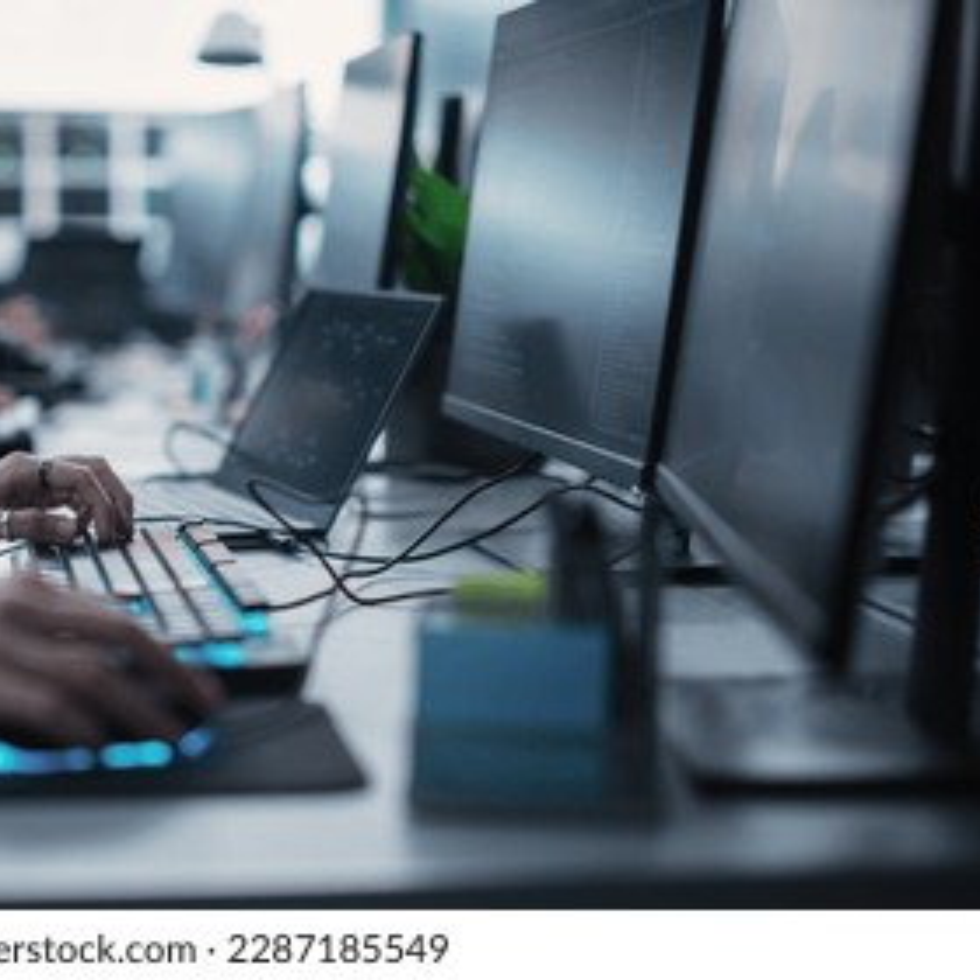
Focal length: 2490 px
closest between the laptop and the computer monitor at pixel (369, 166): The laptop
